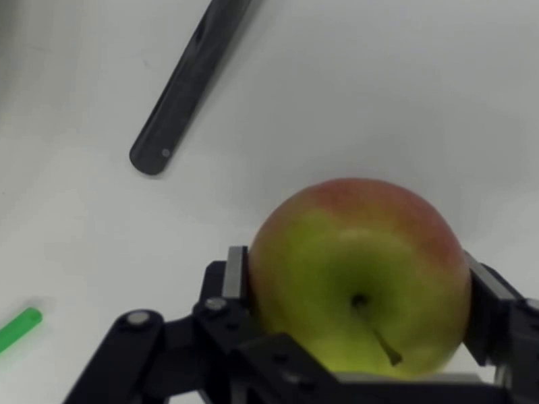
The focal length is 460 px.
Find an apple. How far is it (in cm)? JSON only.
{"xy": [359, 270], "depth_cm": 13.1}
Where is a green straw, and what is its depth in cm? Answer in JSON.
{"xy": [12, 332], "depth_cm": 20.0}
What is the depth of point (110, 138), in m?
0.189
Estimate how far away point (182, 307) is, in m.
0.194
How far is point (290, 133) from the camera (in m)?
0.180
